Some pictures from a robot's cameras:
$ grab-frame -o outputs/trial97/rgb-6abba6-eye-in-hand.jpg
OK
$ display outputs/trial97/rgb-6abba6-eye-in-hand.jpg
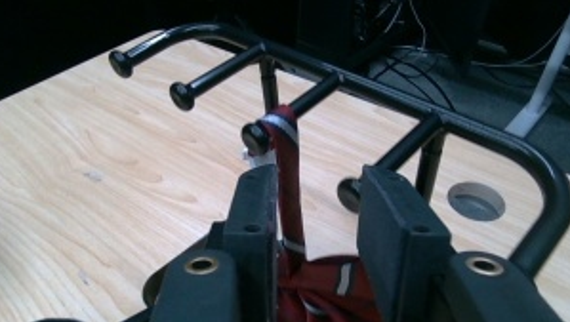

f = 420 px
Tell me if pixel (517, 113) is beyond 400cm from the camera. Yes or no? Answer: no
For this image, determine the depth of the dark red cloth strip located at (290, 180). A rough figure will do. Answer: Roughly 16cm from the viewpoint.
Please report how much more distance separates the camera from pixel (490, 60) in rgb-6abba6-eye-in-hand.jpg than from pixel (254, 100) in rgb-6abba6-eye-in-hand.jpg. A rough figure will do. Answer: 133cm more distance.
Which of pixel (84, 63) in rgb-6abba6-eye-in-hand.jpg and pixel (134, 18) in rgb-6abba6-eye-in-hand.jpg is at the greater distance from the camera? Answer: Pixel (134, 18) in rgb-6abba6-eye-in-hand.jpg lies farther out.
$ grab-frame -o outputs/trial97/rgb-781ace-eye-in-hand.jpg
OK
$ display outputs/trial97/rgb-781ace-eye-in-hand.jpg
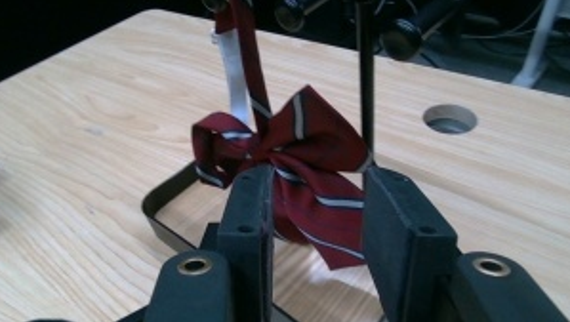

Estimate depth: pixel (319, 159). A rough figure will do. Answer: About 21cm.
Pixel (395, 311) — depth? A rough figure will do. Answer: Roughly 8cm.
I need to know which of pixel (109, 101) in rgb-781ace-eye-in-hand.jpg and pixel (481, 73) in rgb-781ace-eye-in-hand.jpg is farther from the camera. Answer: Pixel (481, 73) in rgb-781ace-eye-in-hand.jpg is farther.
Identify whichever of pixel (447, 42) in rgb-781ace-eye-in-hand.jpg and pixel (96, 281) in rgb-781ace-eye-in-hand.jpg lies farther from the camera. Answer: Pixel (447, 42) in rgb-781ace-eye-in-hand.jpg, it's more distant.
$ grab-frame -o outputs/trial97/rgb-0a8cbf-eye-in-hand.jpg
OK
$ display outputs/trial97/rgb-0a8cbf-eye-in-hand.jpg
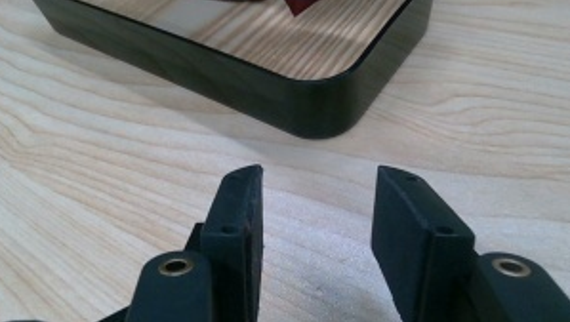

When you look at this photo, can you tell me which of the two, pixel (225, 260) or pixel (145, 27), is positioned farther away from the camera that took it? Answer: I'd go with pixel (145, 27).
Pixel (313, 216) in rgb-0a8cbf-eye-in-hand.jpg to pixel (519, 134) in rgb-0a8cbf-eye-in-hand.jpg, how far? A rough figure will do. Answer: approx 8cm
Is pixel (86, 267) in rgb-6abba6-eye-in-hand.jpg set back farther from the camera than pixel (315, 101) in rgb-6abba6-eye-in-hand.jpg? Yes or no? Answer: yes
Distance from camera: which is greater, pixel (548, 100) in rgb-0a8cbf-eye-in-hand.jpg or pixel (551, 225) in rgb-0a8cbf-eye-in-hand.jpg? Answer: It's pixel (548, 100) in rgb-0a8cbf-eye-in-hand.jpg.
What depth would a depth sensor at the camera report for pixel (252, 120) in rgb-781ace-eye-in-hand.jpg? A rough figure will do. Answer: The camera is 25cm from pixel (252, 120) in rgb-781ace-eye-in-hand.jpg.
